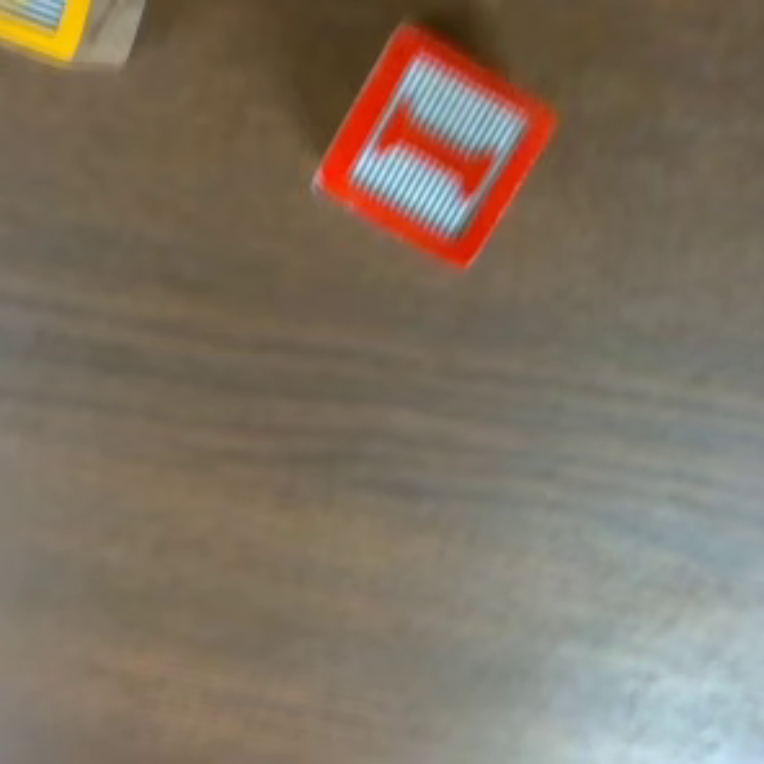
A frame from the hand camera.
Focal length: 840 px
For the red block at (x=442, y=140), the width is 31 millimeters.
